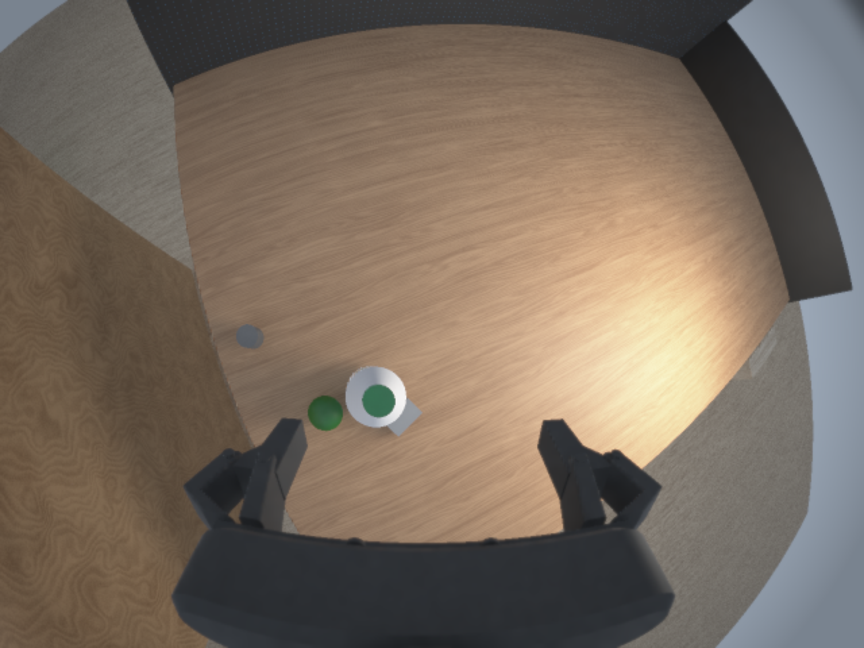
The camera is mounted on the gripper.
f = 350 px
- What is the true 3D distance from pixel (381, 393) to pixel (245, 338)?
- 19.2 cm
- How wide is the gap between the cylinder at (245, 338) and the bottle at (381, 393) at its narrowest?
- 12.0 cm
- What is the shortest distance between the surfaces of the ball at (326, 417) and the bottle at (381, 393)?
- 1.0 cm
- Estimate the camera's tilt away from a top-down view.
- 15°
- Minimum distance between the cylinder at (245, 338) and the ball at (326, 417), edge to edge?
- 9.6 cm
